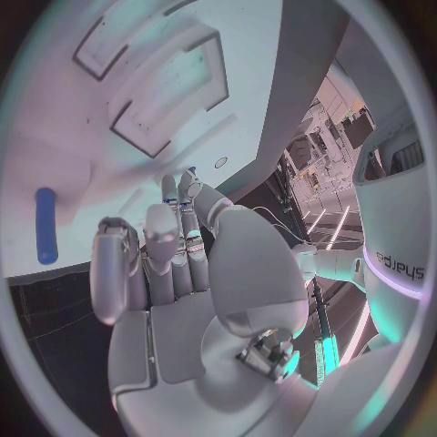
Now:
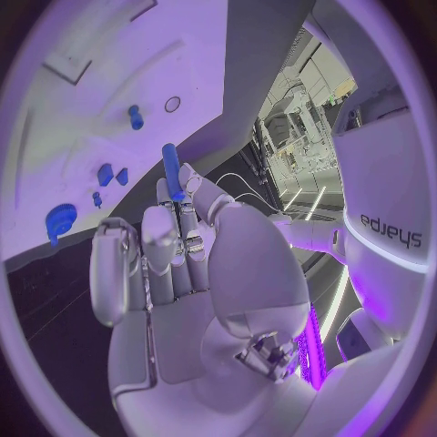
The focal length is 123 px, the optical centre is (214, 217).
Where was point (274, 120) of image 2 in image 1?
[295, 143]
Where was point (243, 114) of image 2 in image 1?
[272, 154]
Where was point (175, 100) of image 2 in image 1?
[223, 159]
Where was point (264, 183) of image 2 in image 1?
[289, 211]
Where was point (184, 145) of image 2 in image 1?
[222, 185]
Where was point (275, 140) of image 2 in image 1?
[297, 163]
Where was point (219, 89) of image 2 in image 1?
[257, 142]
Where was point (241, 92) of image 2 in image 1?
[273, 139]
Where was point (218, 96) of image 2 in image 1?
[255, 147]
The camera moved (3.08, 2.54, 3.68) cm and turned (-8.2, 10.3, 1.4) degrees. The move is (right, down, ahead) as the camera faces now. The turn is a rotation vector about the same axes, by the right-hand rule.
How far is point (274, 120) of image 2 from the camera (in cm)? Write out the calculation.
Match in image 1: (295, 143)
Lens distortion: too large to triangulate
Depth ≈ 157.7 cm
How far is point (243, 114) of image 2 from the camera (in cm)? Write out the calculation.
Match in image 1: (272, 154)
Lens distortion: too large to triangulate
Depth ≈ 28.2 cm
